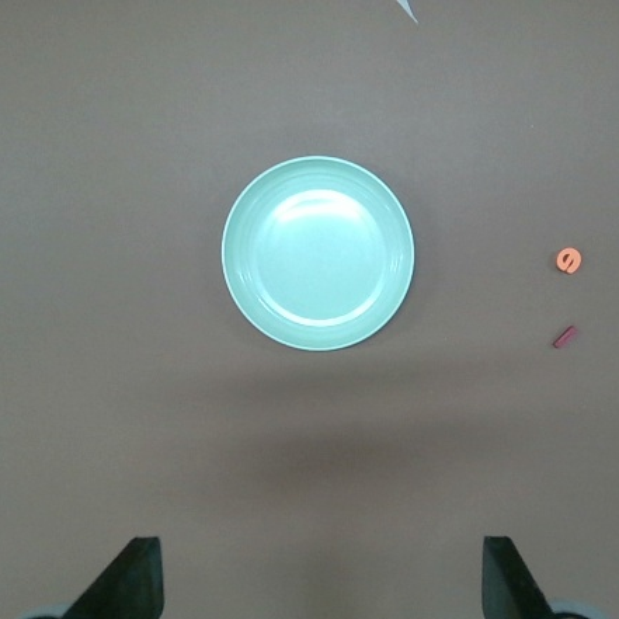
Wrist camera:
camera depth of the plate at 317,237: 57.1 cm
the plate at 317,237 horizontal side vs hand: Left
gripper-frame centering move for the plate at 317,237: Left 3.3 cm, then up 13.6 cm
